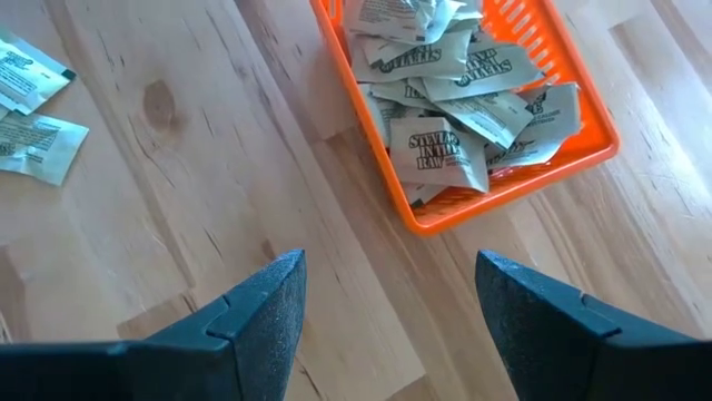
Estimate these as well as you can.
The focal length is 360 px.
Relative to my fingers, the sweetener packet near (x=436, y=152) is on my right.
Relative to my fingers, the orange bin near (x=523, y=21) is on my right.
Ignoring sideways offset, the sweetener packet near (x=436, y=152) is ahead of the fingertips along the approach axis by 86 mm.
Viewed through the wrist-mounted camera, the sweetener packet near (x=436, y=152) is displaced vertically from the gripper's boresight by 15 mm up.
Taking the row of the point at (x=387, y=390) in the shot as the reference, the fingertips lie above it.
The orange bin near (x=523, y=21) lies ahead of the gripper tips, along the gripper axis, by 117 mm.
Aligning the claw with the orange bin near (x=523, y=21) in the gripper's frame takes 75 mm right and 78 mm up.
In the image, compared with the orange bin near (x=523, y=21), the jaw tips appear lower.
